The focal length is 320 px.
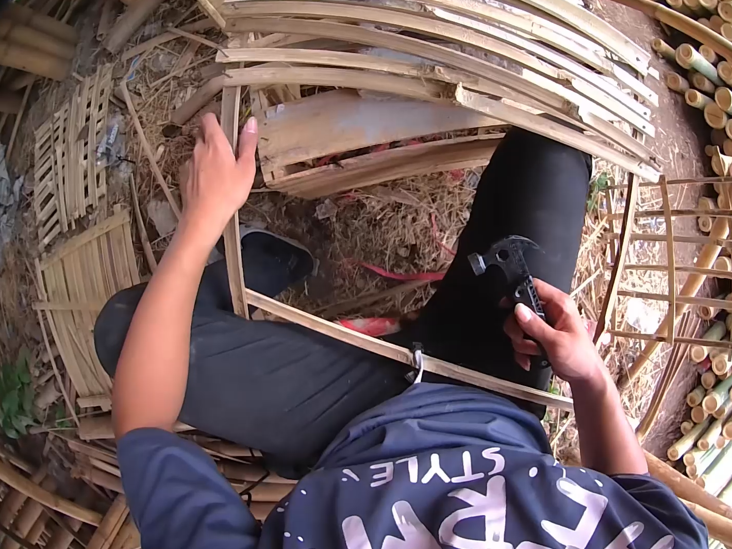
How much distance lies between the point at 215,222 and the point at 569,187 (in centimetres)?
37.9

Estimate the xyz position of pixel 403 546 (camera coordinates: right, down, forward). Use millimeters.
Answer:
(20, 201, 169)

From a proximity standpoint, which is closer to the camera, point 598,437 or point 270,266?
point 598,437

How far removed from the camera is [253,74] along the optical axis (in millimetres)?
278

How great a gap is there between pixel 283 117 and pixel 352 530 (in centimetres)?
45.9

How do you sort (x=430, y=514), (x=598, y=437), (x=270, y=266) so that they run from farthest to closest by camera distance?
(x=270, y=266)
(x=598, y=437)
(x=430, y=514)

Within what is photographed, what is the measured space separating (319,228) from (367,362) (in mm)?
410

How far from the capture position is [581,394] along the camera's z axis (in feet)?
0.938

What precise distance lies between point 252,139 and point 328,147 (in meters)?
0.104

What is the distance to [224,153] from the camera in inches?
12.00

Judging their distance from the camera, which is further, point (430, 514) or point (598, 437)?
point (598, 437)

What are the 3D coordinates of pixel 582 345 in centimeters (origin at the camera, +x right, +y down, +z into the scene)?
(21.8, 7.3, 26.3)

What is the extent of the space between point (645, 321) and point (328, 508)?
1.153 metres

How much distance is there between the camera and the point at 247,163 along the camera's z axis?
1.052 ft

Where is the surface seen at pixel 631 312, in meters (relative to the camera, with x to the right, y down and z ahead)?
(0.882, 0.124, 0.779)

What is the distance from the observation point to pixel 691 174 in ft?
2.333

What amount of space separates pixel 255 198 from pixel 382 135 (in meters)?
0.455

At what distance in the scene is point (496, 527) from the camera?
15.9 cm

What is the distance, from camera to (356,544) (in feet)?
0.561

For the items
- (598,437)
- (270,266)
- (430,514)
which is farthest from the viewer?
(270,266)

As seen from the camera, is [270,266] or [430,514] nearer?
[430,514]

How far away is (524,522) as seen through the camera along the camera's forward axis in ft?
0.508

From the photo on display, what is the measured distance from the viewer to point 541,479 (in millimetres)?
188
